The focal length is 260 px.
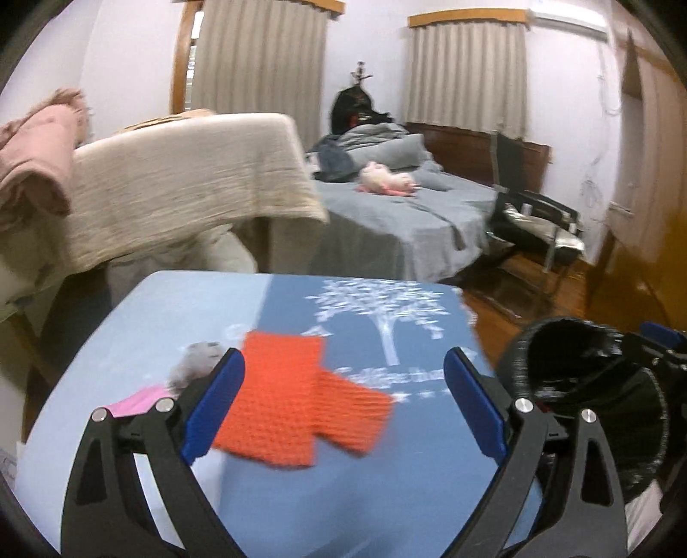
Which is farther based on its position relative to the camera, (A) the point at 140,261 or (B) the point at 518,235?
(A) the point at 140,261

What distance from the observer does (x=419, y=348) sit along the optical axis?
1.030 ft

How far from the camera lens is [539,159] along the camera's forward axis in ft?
5.812

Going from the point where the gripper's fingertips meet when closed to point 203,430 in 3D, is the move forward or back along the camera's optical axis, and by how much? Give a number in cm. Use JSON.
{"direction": "back", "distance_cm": 6.5}

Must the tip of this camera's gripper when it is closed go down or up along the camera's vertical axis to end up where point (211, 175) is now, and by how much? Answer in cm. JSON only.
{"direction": "up", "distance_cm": 27.6}

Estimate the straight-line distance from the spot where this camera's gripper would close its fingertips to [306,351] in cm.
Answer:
14.1

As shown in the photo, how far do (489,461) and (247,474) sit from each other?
21.7cm

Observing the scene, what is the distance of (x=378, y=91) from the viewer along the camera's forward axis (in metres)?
2.805

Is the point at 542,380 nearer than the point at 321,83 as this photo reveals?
Yes

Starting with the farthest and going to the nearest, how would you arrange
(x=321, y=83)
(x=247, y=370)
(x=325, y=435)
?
1. (x=321, y=83)
2. (x=247, y=370)
3. (x=325, y=435)

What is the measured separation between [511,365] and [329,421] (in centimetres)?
22.8

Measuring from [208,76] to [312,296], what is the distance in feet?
8.451

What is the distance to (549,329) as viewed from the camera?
327 millimetres

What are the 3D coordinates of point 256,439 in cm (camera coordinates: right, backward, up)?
(-7.4, -18.4, -13.2)

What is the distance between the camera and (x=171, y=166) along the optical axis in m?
0.441

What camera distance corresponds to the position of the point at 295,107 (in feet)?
7.728

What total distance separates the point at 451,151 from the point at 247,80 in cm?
227.0

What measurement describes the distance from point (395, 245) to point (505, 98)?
2.423m

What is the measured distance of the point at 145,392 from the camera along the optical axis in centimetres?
19.0

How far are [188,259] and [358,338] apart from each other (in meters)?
1.597

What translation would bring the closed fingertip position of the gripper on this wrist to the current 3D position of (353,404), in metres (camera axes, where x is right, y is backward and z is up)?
(0.008, -0.095, -0.079)

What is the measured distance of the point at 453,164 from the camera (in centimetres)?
253.5

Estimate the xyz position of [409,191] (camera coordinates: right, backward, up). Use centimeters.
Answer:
(31.9, -122.0, 44.4)

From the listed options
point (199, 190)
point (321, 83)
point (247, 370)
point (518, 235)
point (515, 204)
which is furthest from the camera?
point (321, 83)

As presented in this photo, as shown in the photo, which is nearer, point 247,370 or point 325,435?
point 325,435

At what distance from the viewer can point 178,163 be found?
44.9 cm

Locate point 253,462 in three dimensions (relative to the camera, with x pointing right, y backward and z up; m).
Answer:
(-0.077, -0.177, -0.154)
